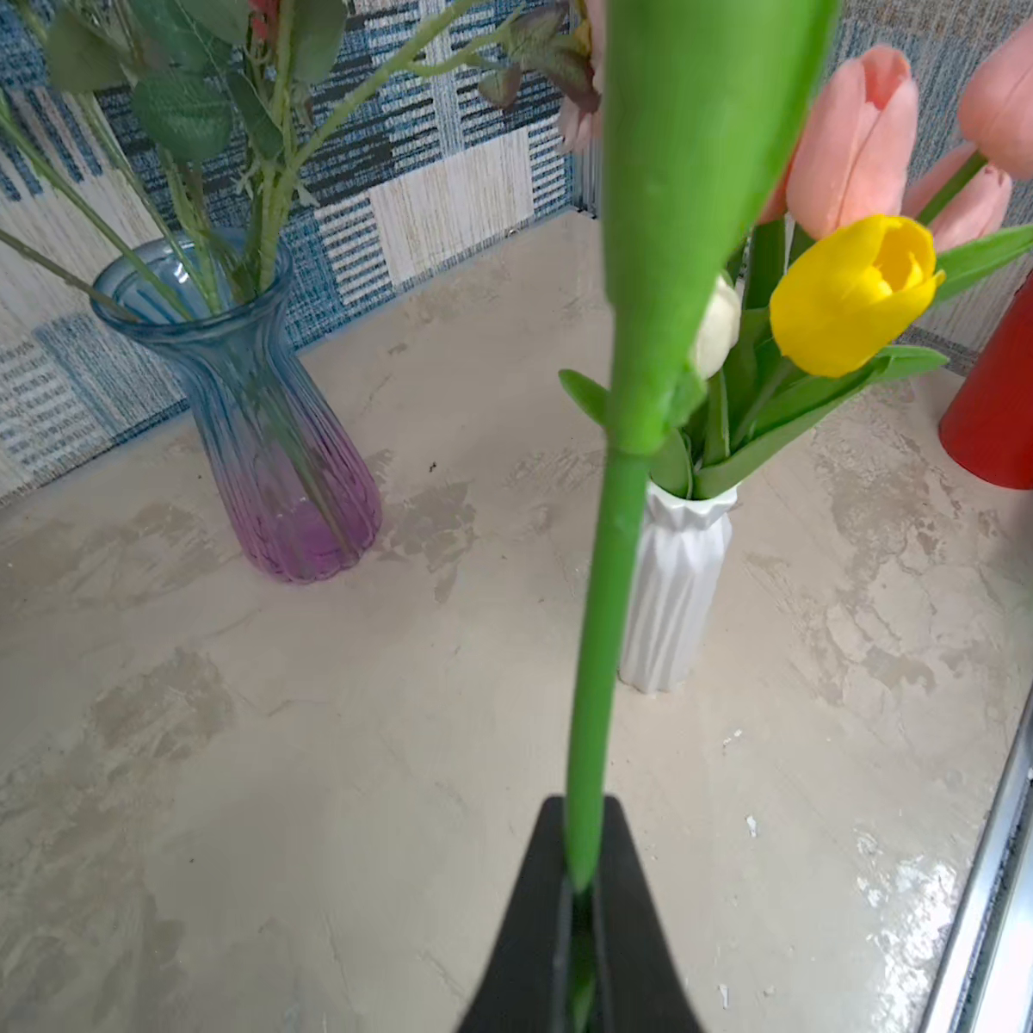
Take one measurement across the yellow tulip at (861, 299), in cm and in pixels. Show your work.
Actual span ≈ 3.2 cm
Edge pixels: (816, 244), (894, 339)
Span in the image = sqrt((894 - 816)^2 + (339 - 244)^2) = 123 px
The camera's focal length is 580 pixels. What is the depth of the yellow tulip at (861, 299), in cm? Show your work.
Distance = focal length * actual span / span in the image = 580 * 3.2 / 123 = 15.1 cm
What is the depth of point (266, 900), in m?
0.323
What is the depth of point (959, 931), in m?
0.321
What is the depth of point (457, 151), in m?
0.717
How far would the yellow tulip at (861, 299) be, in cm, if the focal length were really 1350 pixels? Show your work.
Distance = focal length * actual span / span in the image = 1350 * 3.2 / 123 = 35.1 cm
